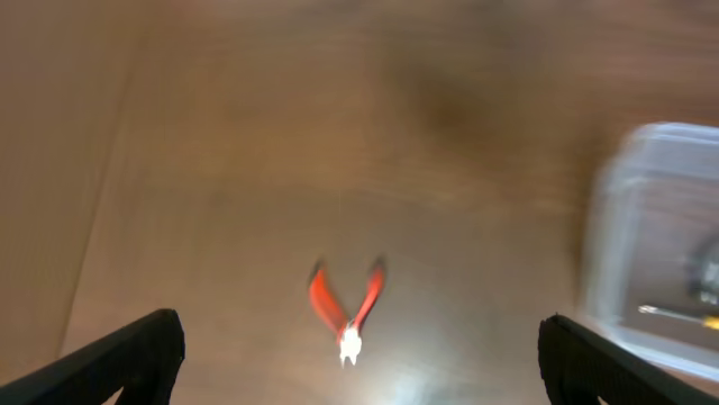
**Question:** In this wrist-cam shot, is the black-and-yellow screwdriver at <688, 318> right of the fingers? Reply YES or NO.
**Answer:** YES

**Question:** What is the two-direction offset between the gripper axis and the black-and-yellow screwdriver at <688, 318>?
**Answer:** 31 cm right, 18 cm down.

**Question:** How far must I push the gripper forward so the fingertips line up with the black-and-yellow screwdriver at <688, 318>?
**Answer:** About 19 cm.

